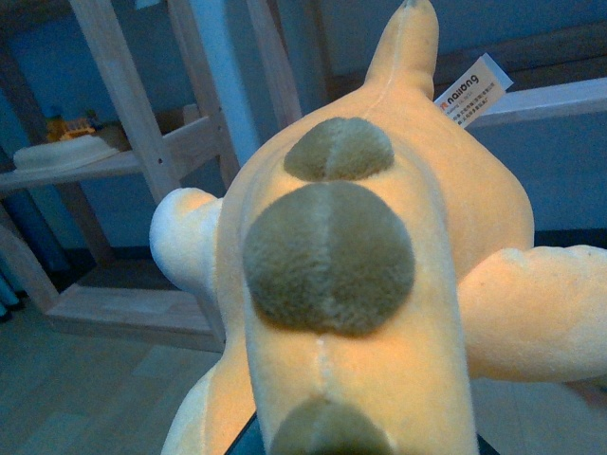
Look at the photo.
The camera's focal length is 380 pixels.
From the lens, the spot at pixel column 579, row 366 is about 4.1in away.
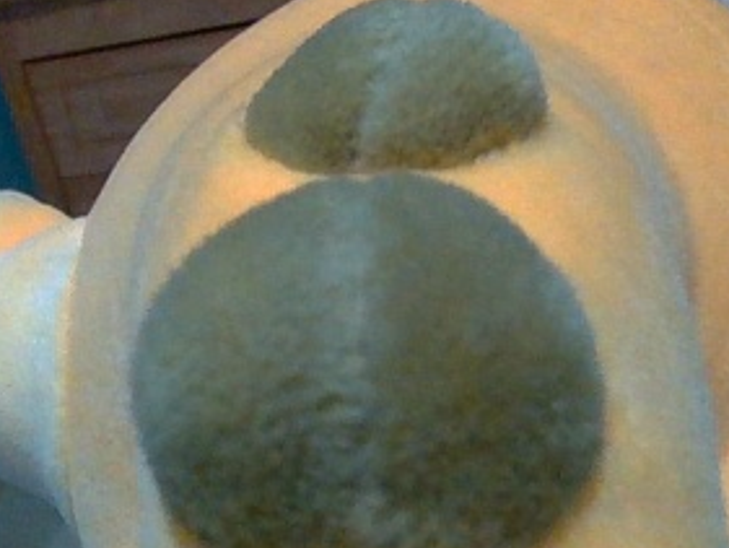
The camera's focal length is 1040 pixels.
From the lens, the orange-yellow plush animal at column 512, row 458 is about 2.2in away.
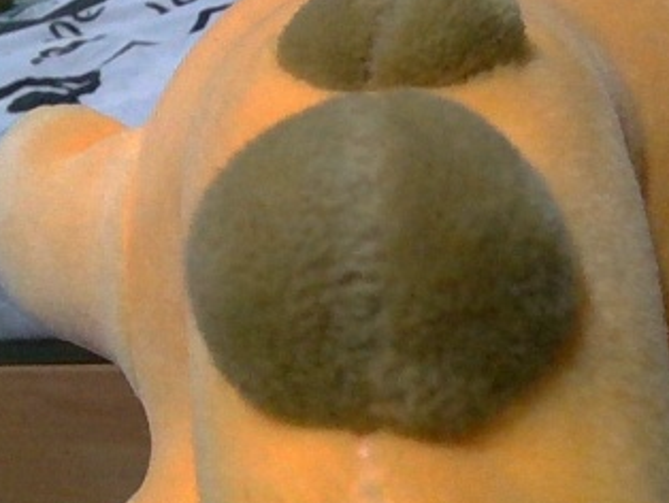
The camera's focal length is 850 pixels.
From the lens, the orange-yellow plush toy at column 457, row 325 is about 2.1in away.
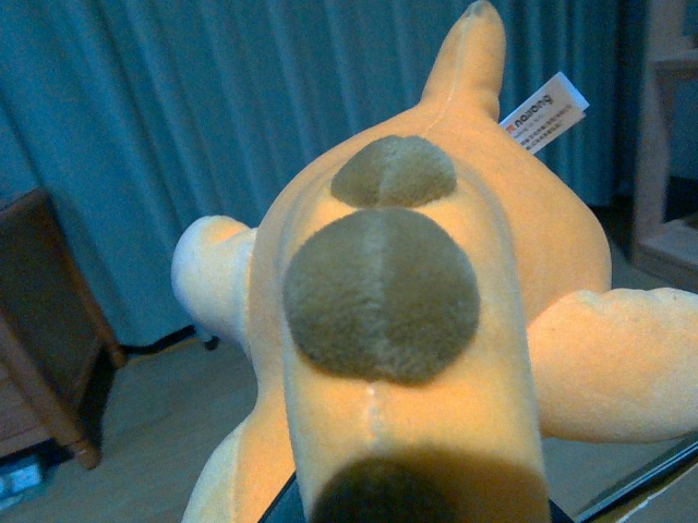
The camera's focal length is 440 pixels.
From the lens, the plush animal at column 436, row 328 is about 2.3in away.
